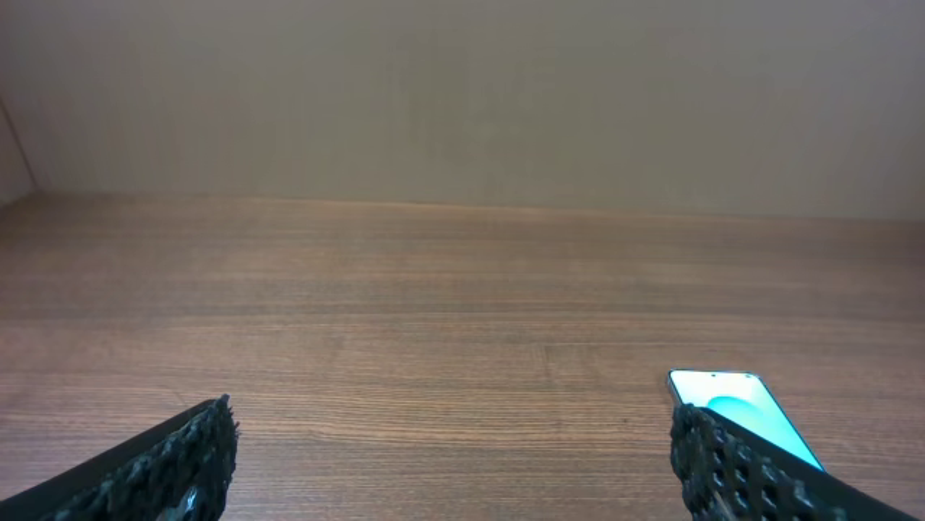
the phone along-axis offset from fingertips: 0.192 meters
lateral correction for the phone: right
